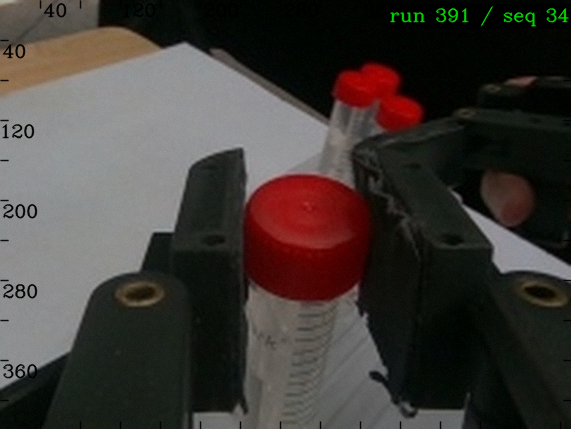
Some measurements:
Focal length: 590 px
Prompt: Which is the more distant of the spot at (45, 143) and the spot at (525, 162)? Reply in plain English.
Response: The spot at (45, 143), by depth.

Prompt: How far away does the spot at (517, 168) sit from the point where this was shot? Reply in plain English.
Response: Depth: 20.6 cm.

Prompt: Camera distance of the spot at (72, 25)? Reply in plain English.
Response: Looks like 187.0 cm.

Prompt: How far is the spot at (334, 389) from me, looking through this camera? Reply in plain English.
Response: Close to 31.3 cm.

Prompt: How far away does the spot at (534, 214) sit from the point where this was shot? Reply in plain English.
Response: Approximately 21.4 cm.

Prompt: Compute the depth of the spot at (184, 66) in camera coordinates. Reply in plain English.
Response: It's 54.4 cm away.

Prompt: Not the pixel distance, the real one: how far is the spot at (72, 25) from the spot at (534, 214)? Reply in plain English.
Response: Best guess: 193.6 cm.

